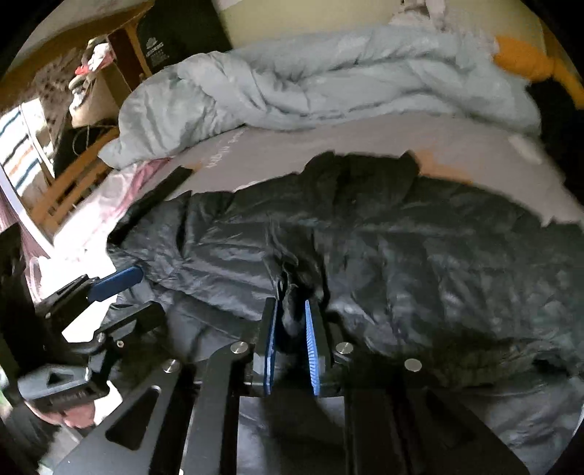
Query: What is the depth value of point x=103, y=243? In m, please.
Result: about 0.440 m
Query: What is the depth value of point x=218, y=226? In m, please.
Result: about 0.321 m
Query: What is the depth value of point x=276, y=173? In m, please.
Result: about 0.409 m
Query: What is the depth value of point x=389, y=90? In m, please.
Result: about 0.413 m
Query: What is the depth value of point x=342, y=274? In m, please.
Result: about 0.208 m
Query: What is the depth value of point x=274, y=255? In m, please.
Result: about 0.237 m
